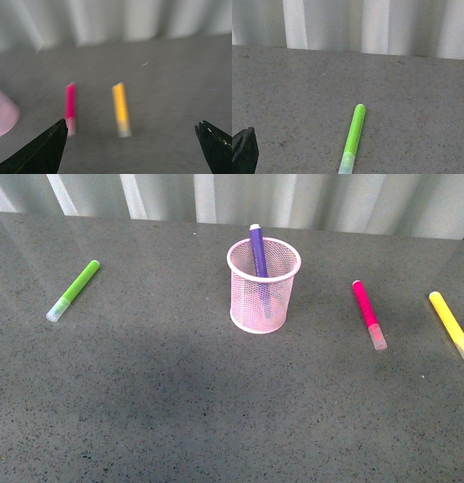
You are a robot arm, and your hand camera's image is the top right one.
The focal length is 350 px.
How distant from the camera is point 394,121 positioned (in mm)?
499

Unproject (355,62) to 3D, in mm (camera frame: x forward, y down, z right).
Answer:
(636, -45, 15)

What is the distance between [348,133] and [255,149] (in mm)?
376

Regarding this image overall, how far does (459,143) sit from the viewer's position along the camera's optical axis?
46.5 cm

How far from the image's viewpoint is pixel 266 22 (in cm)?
69.4

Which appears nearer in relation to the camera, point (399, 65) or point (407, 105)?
point (407, 105)

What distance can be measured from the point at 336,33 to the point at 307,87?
165mm

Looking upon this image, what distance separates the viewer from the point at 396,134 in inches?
18.80

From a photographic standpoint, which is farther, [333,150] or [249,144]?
[333,150]

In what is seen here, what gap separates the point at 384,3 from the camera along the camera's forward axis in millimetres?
599

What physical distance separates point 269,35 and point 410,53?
0.29 m

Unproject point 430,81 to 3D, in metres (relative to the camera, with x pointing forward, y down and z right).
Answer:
(0.587, -0.009, 0.140)

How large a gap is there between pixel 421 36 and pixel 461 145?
276mm

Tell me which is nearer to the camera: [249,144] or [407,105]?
[249,144]

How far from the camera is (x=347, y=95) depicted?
0.55 meters

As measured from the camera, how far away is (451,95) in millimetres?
556

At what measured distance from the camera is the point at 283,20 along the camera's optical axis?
0.68 metres

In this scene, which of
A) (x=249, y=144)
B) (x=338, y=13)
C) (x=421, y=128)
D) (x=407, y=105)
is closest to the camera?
(x=249, y=144)

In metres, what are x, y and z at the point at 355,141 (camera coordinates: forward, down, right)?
(0.451, 0.069, 0.011)

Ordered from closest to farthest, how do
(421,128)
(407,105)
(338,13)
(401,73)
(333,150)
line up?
(333,150), (421,128), (407,105), (401,73), (338,13)

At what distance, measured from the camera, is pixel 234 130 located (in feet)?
1.57

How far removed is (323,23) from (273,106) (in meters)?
0.20

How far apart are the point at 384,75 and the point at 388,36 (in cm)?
8.0
